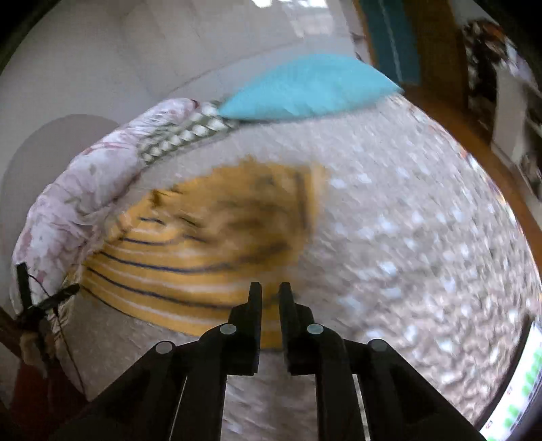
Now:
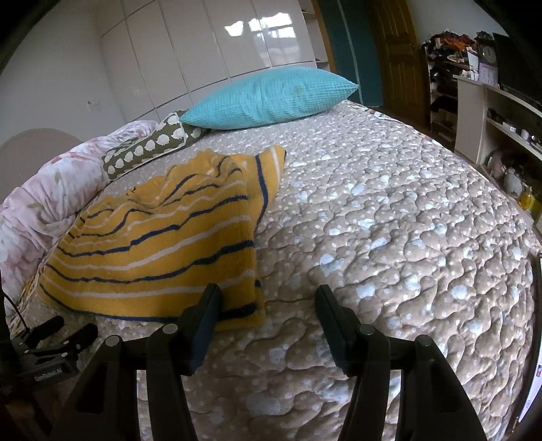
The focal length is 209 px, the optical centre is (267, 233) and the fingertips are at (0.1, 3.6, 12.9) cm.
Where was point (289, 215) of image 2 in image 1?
[326, 250]
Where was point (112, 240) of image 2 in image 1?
[164, 254]
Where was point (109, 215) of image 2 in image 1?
[159, 229]
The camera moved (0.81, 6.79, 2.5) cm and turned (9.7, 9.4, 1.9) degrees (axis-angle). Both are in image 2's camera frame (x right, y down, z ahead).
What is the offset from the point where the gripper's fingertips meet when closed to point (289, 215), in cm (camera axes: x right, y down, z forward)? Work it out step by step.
Match in image 1: (326, 250)
Lens distortion: small
Without the rotation = (326, 250) rotated by (-9.7, -9.4, -1.9) degrees = (292, 284)
Disparity in y = 284 - 215 = 69 px
Pixels from centre = 284 - 233 = 51 px
Depth = (focal length * move down - pixels from centre * move ahead) / disparity = (209 * 6.79 - 51 * 2.5) / 69 = (1419.11 - 127.5) / 69 = 1291.61 / 69 = 18.7 cm
Right of the camera = (x - centre x) * depth / focal length = (289 - 267) * 18.7 / 209 = 2.0 cm
Down from the camera = (y - centre y) * depth / focal length = (215 - 233) * 18.7 / 209 = -1.6 cm
From the fingertips = (right, down, depth) - fingertips = (2.0, -1.6, 18.7) - (0.1, 3.6, 12.9) = (1.9, -5.2, 5.8) cm
Between the fingers? no
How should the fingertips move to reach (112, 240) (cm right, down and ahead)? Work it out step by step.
Match in image 1: (164, 254)
Lens distortion: large, but it mostly cancels out here
Without the rotation = (164, 254) rotated by (-9.7, -9.4, -1.9) degrees = (114, 300)
Disparity in y = 300 - 240 = 60 px
Pixels from centre = 300 - 233 = 67 px
Depth = (focal length * move down - pixels from centre * move ahead) / disparity = (209 * 6.79 - 67 * 2.5) / 60 = (1419.11 - 167.5) / 60 = 1251.61 / 60 = 20.9 cm
Right of the camera ~ -19.4 cm
Down from the camera ~ 0.8 cm
From the fingertips = (right, down, depth) - fingertips = (-19.4, 0.8, 20.9) - (0.1, 3.6, 12.9) = (-19.5, -2.8, 8.0) cm
Between the fingers? no
